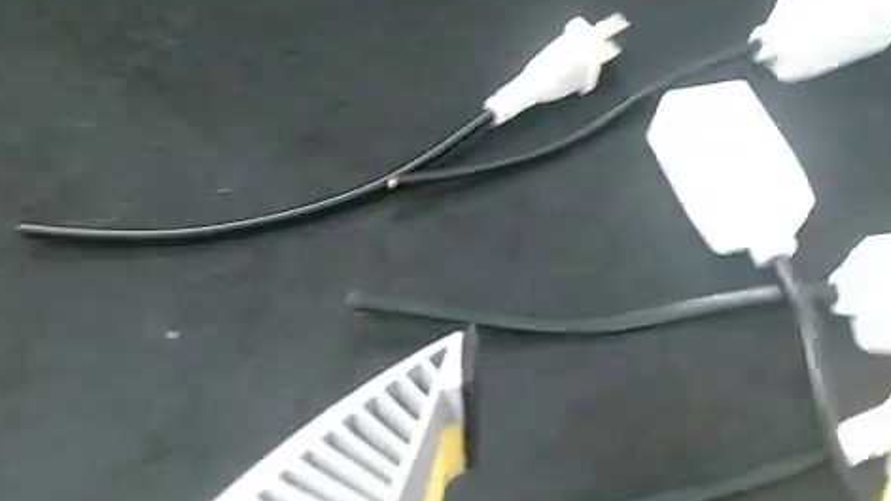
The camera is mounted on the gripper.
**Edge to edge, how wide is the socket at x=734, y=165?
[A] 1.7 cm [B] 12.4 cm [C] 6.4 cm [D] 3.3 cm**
D

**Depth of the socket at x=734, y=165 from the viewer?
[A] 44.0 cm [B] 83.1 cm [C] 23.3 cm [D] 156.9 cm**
C

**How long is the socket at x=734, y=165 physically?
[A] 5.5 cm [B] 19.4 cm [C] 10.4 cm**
A

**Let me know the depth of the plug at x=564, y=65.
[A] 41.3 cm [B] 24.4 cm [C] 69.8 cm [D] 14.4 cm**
B

